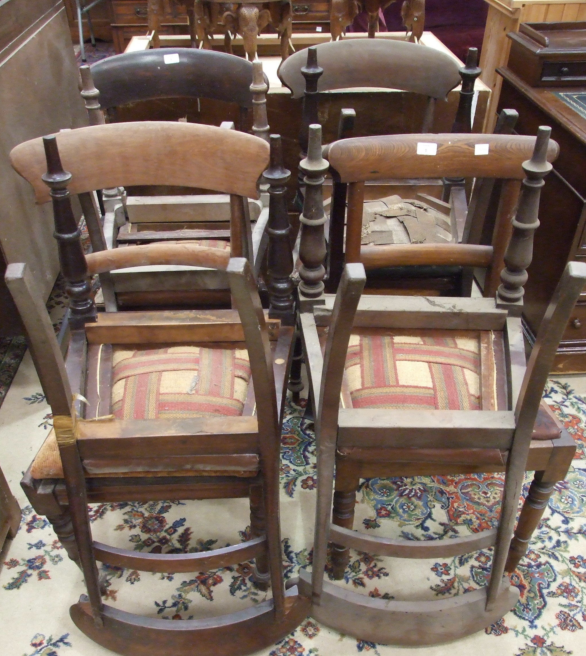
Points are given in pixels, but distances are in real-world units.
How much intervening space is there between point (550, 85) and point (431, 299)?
4.28 feet

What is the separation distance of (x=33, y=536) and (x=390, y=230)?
139cm

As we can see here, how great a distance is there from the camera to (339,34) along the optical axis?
8.58 feet

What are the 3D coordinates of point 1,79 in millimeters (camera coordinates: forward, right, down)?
(2094, -1006, -860)

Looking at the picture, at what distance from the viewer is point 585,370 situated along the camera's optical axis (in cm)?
222

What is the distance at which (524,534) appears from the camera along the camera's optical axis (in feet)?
4.66

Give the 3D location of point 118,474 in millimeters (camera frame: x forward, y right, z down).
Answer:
(1179, -342, 287)

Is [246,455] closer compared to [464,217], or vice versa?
[246,455]

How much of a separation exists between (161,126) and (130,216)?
649 mm

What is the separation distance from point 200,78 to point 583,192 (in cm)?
126

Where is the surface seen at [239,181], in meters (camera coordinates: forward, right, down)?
(1.34, -0.12, -0.33)

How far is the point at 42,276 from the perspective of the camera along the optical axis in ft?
7.76

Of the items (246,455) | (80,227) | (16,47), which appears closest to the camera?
(246,455)

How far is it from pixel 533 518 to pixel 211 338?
85 cm

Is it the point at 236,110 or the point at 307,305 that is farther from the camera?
the point at 236,110

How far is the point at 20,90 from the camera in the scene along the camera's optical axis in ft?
7.34

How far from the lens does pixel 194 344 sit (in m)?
1.41

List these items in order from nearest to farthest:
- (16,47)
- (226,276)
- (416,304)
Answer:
(416,304)
(226,276)
(16,47)

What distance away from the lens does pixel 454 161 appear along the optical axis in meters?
1.34

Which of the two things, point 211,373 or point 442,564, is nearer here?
point 211,373

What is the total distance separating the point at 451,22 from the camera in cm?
433

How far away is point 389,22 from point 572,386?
3330mm

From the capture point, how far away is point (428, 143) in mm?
1318
